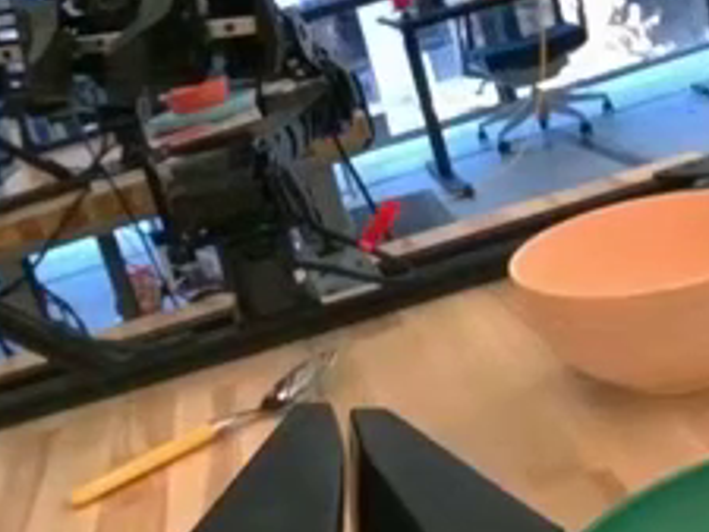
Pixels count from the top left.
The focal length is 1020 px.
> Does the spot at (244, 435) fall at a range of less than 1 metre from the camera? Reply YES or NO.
YES
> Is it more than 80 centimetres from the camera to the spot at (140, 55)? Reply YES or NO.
NO
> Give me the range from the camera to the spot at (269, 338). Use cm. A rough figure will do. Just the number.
77
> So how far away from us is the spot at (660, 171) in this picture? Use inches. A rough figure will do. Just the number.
35
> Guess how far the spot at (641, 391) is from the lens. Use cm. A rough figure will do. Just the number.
56
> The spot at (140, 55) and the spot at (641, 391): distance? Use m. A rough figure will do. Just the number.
0.33
